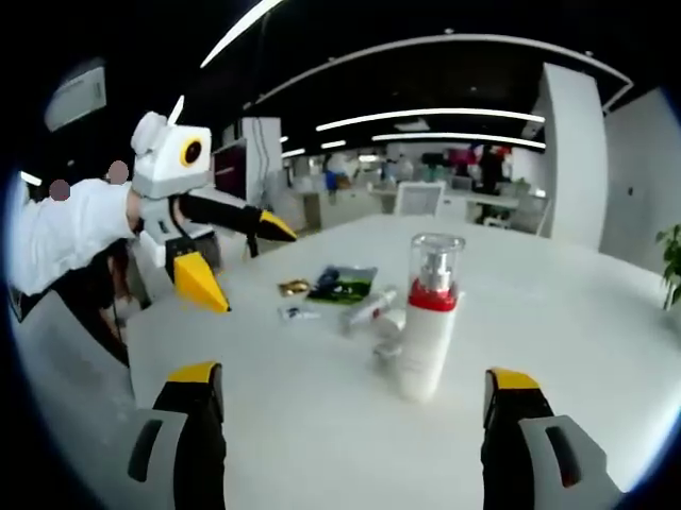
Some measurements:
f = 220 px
3D distance between the small gold packet at [294, 287] and pixel [309, 205] ... 3.38 m.
the small gold packet at [294, 287] depth value ... 0.45 m.
distance from camera to pixel [375, 335] ... 0.31 m.
